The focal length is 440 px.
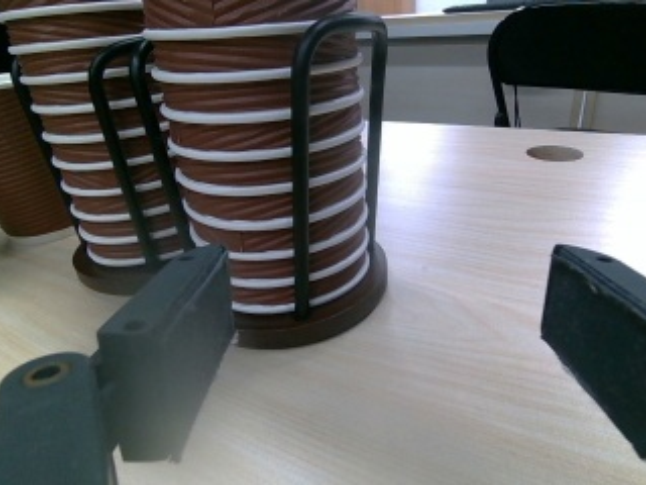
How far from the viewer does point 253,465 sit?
0.495 ft

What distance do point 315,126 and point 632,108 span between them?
1.52 metres

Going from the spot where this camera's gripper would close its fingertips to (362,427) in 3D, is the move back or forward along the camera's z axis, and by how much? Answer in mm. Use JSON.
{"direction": "forward", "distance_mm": 48}

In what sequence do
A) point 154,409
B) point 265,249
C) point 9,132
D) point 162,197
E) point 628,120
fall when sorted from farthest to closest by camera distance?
1. point 628,120
2. point 9,132
3. point 162,197
4. point 265,249
5. point 154,409

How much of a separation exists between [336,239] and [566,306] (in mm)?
115

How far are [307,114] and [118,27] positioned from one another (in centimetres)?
11.7

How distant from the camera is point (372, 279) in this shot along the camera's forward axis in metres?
0.22

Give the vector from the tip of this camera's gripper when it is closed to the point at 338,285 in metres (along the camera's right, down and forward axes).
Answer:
(-0.008, 0.014, 0.094)

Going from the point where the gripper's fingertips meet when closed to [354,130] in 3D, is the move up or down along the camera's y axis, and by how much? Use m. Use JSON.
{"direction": "up", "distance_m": 0.054}

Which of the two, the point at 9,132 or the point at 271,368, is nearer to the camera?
the point at 271,368

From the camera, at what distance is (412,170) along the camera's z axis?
392 millimetres

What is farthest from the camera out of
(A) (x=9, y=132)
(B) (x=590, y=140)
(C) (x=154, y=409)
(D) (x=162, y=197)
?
(B) (x=590, y=140)

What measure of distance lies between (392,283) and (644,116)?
147.1 centimetres

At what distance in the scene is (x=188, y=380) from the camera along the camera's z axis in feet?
0.26

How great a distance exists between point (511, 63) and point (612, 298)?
3.453ft

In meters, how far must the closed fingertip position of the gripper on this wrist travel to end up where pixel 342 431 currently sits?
0.08

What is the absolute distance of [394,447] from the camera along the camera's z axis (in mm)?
150

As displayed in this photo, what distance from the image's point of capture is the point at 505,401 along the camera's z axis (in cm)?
16.2

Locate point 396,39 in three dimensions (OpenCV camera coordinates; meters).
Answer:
(0.265, -0.725, 1.548)

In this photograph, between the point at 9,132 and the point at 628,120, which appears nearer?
the point at 9,132

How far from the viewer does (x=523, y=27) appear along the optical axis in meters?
0.88

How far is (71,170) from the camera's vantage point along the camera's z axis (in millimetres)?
234

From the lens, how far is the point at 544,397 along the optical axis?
161 mm

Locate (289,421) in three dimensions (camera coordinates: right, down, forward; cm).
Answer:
(-1.2, 6.7, 16.6)

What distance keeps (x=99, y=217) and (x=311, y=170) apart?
0.437 feet

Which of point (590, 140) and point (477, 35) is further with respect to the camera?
point (477, 35)

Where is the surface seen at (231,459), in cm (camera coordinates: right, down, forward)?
(-3.2, 7.5, 15.4)
